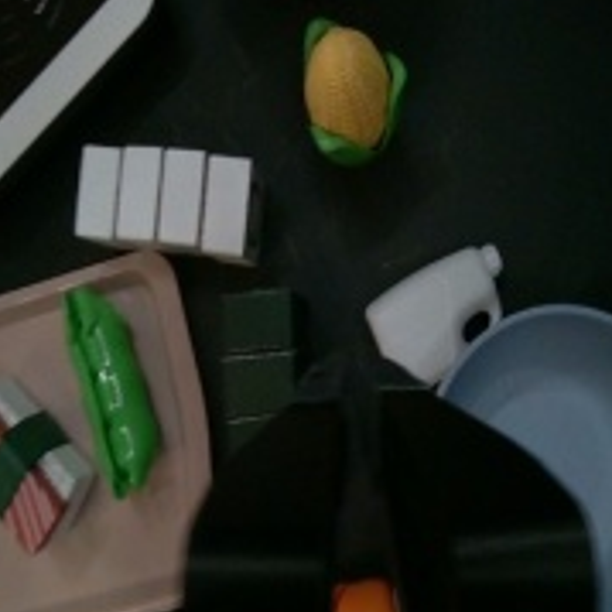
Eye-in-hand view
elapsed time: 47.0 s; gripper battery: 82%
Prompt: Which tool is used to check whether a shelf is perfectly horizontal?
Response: A spirit level

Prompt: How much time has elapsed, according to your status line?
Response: The elapsed time is 47.0 seconds.

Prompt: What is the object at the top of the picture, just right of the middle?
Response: A toy corn cob

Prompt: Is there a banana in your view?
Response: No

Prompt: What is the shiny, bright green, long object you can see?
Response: It looks like a toy pea pod.

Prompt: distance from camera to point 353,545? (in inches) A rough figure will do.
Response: 11

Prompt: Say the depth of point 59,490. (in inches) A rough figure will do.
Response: 11

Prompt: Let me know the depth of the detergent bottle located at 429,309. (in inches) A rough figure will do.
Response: 10

